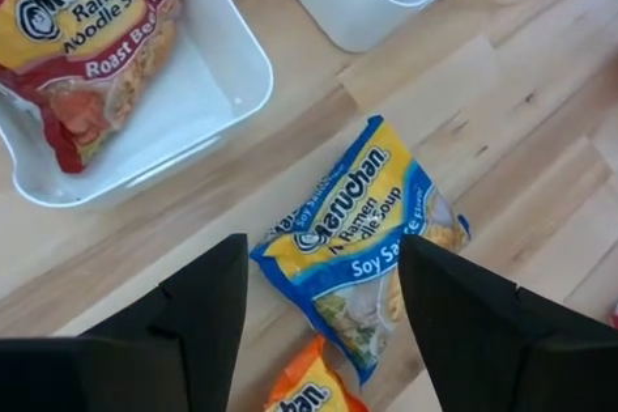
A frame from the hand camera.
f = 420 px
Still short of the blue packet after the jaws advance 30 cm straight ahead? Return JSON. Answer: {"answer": false}
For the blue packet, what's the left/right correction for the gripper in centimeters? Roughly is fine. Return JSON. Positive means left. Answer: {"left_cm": -4}
